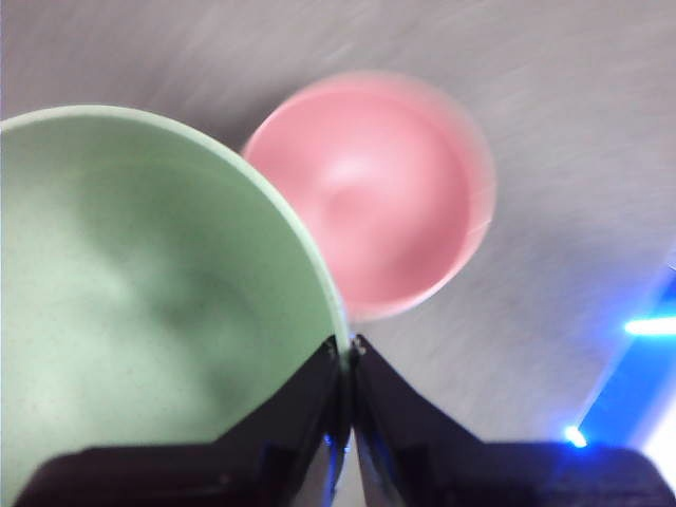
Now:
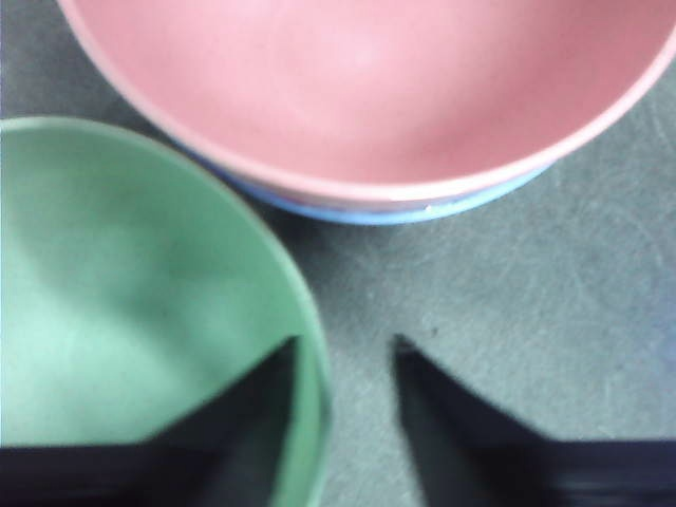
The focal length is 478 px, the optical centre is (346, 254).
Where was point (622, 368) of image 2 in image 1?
[526, 360]
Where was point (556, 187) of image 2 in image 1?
[471, 267]
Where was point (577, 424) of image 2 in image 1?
[507, 395]
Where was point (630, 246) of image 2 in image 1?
[518, 293]
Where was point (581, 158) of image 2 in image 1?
[482, 249]
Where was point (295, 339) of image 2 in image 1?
on the gripper
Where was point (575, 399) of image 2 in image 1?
[503, 382]
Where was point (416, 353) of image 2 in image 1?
on the gripper
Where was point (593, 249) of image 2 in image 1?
[498, 298]
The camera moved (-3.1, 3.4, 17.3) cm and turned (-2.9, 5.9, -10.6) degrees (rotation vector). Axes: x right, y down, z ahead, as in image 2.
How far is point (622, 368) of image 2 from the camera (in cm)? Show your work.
In image 1: (526, 360)
Lens distortion: small
Corrected for the turn = (526, 360) rotated by (2.9, -5.9, 10.6) degrees = (451, 358)
Shift in x = 451 − 622 = -171 px
Pixels from centre = 451 − 346 = 105 px
Depth = (focal length × move right − pixels from centre × move ahead) ÷ shift = (478 × (-3.1) − 105 × 17.3) ÷ (-171) = (-1481.8 − 1816.5) ÷ (-171) = -3298.3 ÷ (-171) = 19.3 cm
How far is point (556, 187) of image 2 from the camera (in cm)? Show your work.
In image 1: (471, 267)
Lens distortion: small
Corrected for the turn = (471, 267) rotated by (2.9, -5.9, 10.6) degrees = (418, 261)
Shift in x = 418 − 556 = -138 px
Pixels from centre = 418 − 346 = 72 px
Depth = (focal length × move right − pixels from centre × move ahead) ÷ shift = (478 × (-3.1) − 72 × 17.3) ÷ (-138) = (-1481.8 − 1245.6) ÷ (-138) = -2727.4 ÷ (-138) = 19.8 cm
